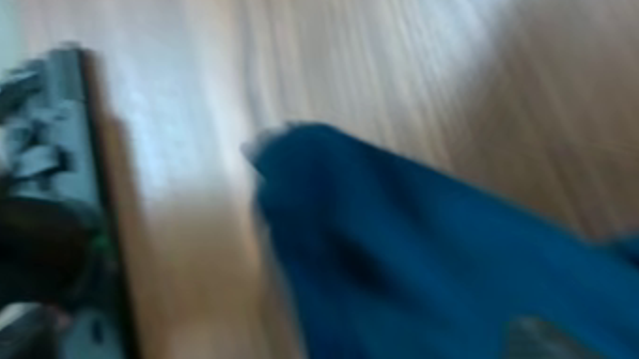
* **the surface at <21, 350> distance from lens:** 8.1 centimetres.
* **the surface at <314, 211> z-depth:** 36.1 centimetres.
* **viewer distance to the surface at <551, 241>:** 31.9 centimetres.
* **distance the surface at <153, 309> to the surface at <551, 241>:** 23.8 centimetres.
